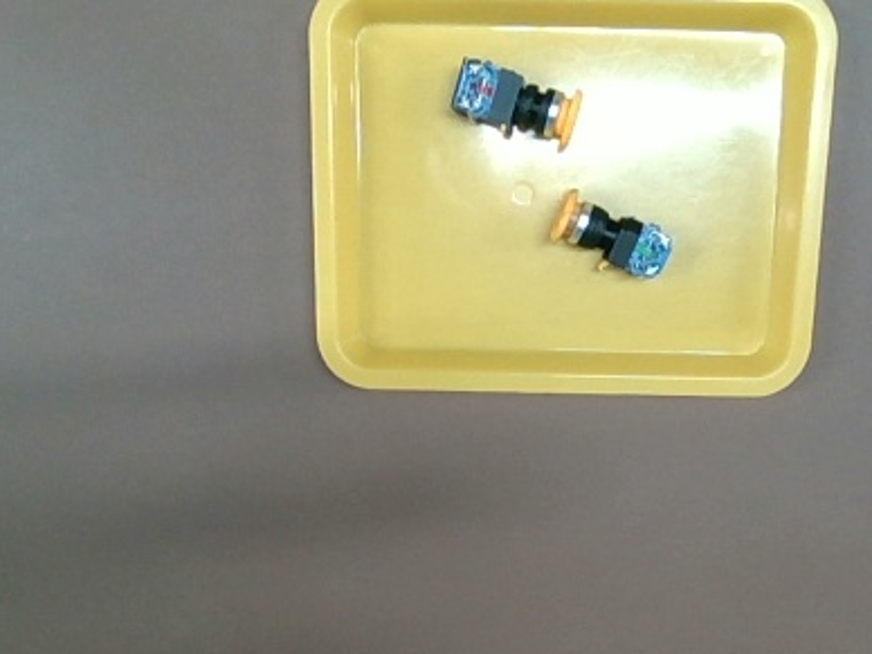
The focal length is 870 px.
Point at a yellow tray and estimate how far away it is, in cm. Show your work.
Location: (448, 288)
Opposite edges: (315, 180), (822, 189)
Span in the image = sqrt((822 - 315)**2 + (189 - 180)**2) = 507 px
True span ~ 33.1 cm
Depth = focal length * true span / span in the image = 870 * 33.1 / 507 = 56.8 cm
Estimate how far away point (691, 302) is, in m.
0.604
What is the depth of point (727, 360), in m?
0.605
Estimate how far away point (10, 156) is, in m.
0.590
